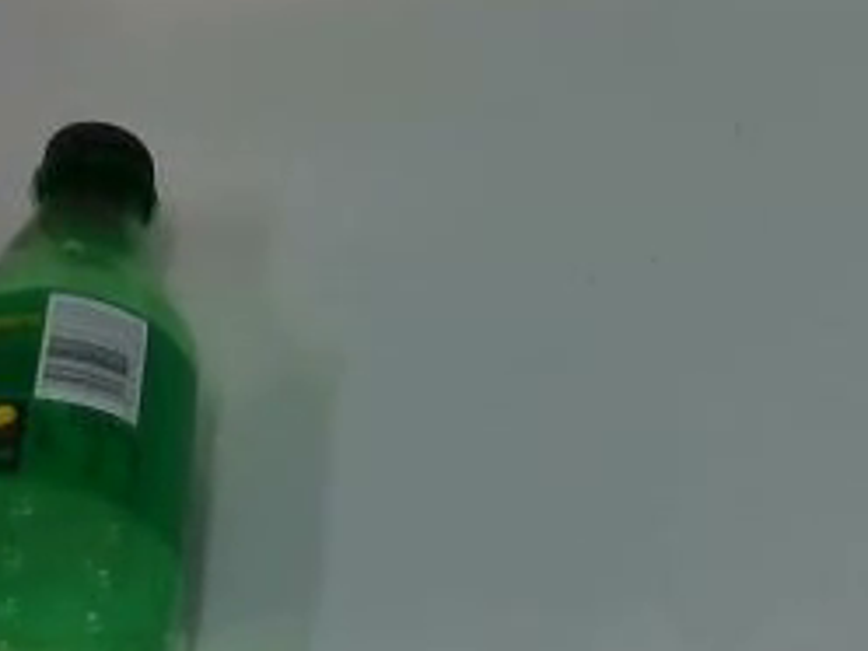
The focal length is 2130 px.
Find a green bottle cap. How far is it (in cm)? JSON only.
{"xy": [96, 159], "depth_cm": 56.0}
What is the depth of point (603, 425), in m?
0.544
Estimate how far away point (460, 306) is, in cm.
57.5
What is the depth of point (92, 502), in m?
0.462
